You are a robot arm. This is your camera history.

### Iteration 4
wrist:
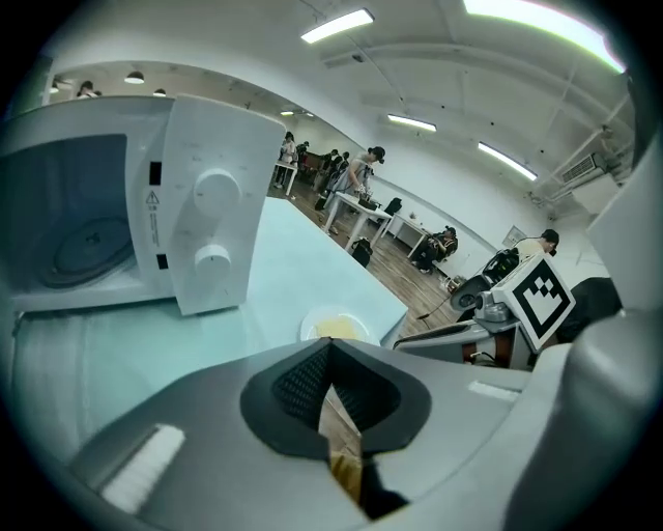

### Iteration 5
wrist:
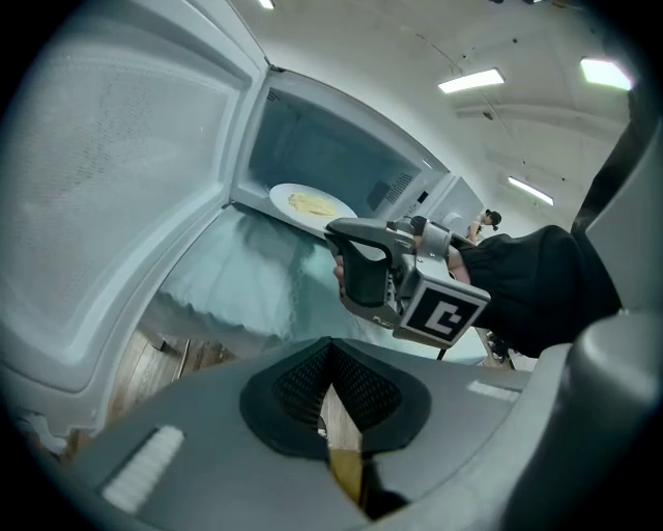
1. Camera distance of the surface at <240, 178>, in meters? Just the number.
0.24
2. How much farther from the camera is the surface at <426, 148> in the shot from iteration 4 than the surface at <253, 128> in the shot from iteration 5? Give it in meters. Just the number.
3.18
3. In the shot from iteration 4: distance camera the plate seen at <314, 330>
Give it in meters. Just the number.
0.26
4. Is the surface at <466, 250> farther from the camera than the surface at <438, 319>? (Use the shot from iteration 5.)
Yes.
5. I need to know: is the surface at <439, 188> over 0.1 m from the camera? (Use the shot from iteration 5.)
Yes.
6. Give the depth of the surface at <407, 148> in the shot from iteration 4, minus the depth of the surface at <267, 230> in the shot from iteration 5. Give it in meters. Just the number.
3.45
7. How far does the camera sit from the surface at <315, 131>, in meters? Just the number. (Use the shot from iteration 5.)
0.37
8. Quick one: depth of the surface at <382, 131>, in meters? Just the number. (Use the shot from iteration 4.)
3.97
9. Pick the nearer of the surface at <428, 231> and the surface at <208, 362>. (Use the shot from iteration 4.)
surface at <208, 362>
